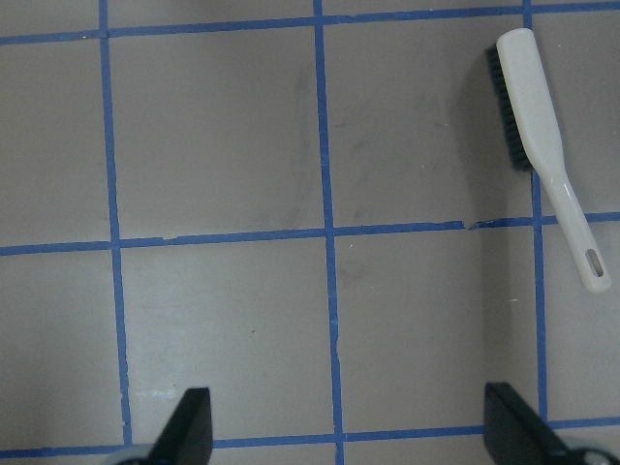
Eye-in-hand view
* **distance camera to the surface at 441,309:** 52 cm
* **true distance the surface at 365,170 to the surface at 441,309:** 18 cm
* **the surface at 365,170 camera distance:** 51 cm
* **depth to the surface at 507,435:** 13 cm
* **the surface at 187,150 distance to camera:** 51 cm
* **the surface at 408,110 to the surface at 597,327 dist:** 33 cm
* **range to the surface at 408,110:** 51 cm
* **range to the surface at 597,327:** 52 cm
